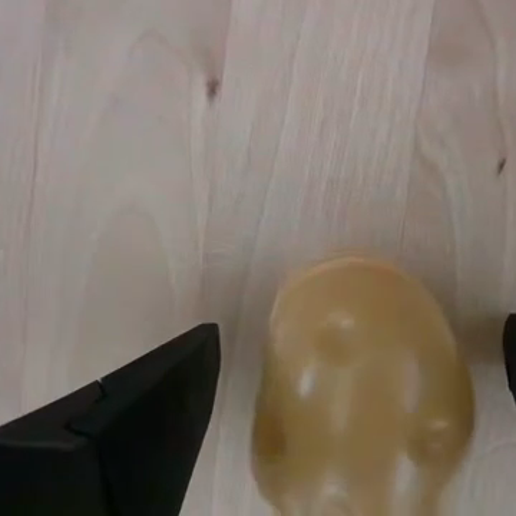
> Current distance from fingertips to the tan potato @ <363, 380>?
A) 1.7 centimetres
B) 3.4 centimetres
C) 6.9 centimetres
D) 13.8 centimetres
A) 1.7 centimetres
